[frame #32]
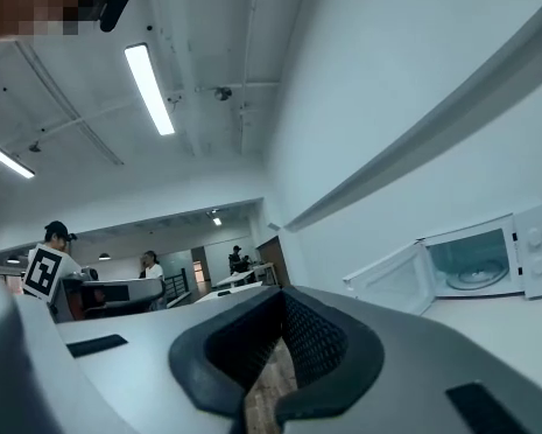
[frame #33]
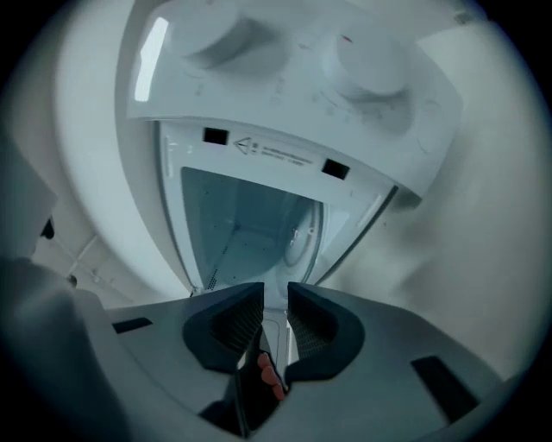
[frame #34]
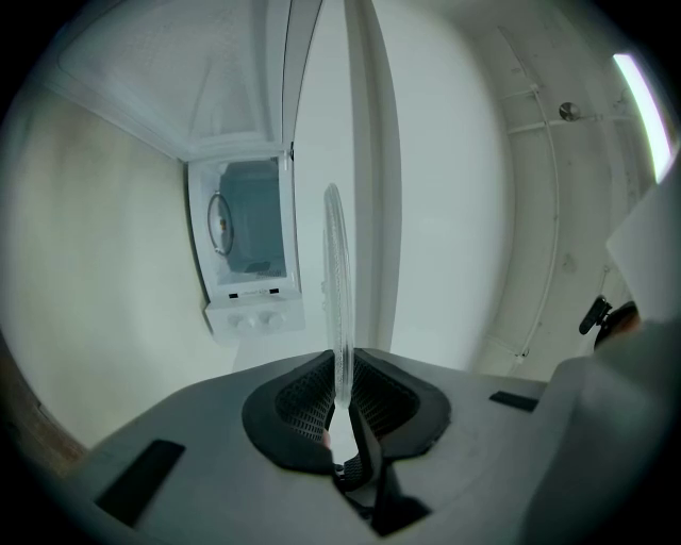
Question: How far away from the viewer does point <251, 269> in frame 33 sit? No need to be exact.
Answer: It's 0.4 metres away.

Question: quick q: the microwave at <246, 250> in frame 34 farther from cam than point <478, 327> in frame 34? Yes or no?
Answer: no

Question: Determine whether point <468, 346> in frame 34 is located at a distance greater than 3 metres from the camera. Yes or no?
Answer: no

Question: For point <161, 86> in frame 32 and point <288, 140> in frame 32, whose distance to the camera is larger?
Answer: The farther one is point <288, 140> in frame 32.

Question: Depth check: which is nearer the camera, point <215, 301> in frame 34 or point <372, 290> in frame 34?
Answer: Should be point <215, 301> in frame 34.

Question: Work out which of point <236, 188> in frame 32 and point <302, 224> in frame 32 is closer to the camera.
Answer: Point <302, 224> in frame 32.

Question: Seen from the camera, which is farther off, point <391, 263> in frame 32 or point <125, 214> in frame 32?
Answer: Point <125, 214> in frame 32 is the more distant one.

